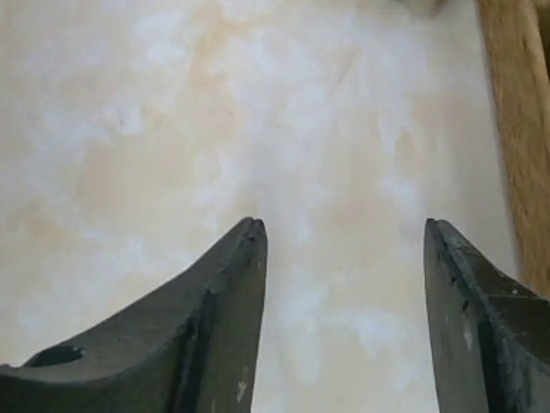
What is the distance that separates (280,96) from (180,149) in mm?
50

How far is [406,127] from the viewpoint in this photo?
27.9 cm

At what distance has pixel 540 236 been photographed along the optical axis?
0.748 feet

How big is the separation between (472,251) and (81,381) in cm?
8.4

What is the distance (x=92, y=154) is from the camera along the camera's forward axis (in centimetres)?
29.1

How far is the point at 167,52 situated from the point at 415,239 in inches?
5.58

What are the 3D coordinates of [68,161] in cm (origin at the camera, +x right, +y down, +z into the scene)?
(-9.0, -2.0, 29.2)

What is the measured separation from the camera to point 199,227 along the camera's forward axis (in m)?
0.280

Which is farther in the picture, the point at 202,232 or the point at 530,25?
the point at 202,232

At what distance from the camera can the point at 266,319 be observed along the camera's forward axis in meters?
0.269

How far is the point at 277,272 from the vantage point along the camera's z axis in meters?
0.273

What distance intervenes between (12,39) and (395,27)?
180 millimetres

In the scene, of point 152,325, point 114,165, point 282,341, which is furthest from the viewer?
point 114,165

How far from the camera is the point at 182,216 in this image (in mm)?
281

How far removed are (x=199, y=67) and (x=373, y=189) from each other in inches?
3.85

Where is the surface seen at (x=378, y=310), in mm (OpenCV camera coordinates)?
(43, 43, 265)

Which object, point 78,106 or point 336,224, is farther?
point 78,106

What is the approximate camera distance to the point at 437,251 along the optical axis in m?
0.133

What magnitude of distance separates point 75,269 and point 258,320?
160 mm

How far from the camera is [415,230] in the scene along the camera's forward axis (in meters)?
0.270

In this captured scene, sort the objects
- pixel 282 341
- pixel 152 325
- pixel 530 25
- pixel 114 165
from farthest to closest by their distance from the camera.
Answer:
pixel 114 165
pixel 282 341
pixel 530 25
pixel 152 325

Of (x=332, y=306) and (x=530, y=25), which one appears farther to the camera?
(x=332, y=306)

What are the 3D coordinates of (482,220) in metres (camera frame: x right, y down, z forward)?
(0.089, 0.006, 0.267)
